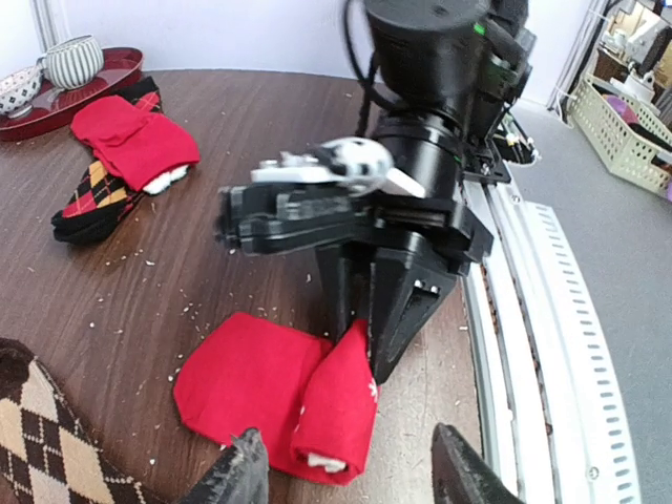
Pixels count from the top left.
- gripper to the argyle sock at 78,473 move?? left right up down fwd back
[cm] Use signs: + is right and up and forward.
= [-15.5, -8.1, +0.8]
